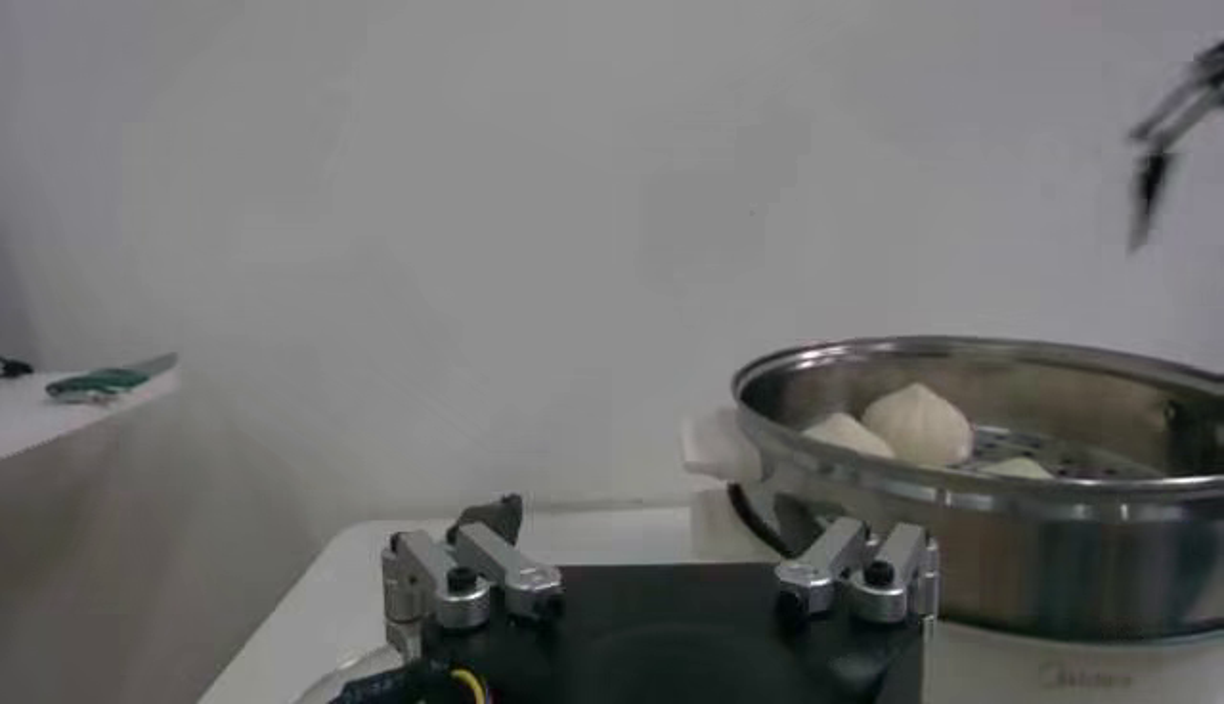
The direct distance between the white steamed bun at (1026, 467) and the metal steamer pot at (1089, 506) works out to 0.180 m.
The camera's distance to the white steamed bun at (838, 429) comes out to 0.396 m.
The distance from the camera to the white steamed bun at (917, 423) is 0.439 m.
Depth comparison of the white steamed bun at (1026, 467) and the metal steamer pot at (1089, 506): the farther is the white steamed bun.
